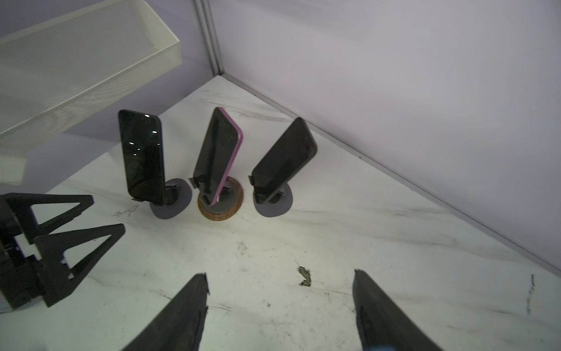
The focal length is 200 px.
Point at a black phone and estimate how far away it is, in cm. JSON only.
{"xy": [139, 126], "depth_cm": 30.7}
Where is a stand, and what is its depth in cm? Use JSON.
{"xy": [178, 195], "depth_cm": 42.1}
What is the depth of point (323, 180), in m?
0.436
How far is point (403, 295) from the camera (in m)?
0.326
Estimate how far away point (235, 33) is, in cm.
52.4
